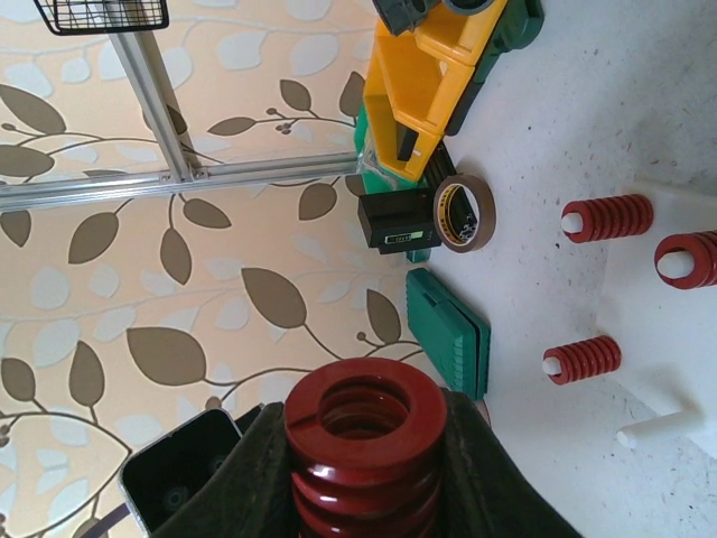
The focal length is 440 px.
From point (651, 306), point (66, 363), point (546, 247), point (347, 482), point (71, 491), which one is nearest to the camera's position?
point (347, 482)

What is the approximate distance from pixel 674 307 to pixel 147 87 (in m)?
0.668

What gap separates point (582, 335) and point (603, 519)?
0.570 feet

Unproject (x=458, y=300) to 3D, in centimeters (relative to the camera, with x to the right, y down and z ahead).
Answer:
(15.5, 5.0, 65.2)

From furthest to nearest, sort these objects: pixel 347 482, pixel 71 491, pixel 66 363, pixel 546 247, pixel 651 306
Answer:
pixel 66 363
pixel 71 491
pixel 546 247
pixel 651 306
pixel 347 482

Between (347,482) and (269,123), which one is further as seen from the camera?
(269,123)

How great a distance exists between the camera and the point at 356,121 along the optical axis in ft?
2.620

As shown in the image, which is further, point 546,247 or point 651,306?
point 546,247

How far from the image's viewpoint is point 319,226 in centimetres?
85.5

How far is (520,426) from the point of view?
0.534m

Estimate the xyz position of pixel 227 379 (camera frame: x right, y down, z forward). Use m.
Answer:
(-0.216, 0.191, 0.738)

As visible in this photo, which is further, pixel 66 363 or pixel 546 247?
pixel 66 363

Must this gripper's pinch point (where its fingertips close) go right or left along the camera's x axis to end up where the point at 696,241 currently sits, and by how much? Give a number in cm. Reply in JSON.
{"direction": "right", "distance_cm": 17.4}

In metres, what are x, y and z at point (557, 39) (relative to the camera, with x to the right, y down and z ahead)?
(0.179, -0.201, 0.380)

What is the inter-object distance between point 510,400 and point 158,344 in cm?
56.7

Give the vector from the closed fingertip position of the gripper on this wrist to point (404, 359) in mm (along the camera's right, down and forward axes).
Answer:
(90, 134, 697)

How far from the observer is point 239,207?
2.769 ft

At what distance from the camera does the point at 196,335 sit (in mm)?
754

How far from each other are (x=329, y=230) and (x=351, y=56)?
1.047ft

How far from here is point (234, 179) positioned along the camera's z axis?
84.3cm

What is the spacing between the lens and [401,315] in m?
0.819

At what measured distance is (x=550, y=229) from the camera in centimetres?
42.8

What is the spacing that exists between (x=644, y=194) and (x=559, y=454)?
0.294 meters

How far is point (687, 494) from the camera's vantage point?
1.033 ft

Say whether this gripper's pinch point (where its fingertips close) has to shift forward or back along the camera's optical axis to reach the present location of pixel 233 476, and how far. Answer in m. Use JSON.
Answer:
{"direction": "back", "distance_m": 0.034}

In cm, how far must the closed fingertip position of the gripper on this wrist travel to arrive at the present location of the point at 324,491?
2.4

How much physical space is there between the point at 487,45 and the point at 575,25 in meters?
0.108
